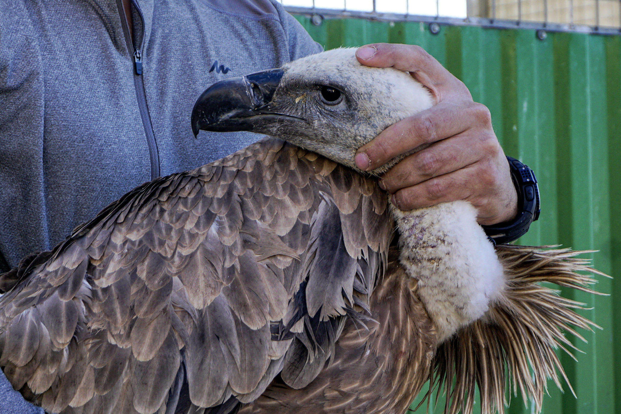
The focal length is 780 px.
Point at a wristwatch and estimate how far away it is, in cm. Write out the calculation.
Location: (523, 205)
Opposite edges: (507, 242), (529, 168)
Size in pixels = √((529 - 507)² + (242 - 168)²) = 77 px
Physical size ≈ 5.2 cm
Depth = focal length · physical size / size in pixels = 780 · 5.2 / 77 = 52.7 cm
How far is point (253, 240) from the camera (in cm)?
44.5
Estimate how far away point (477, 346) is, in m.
0.517
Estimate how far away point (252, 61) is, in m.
0.637
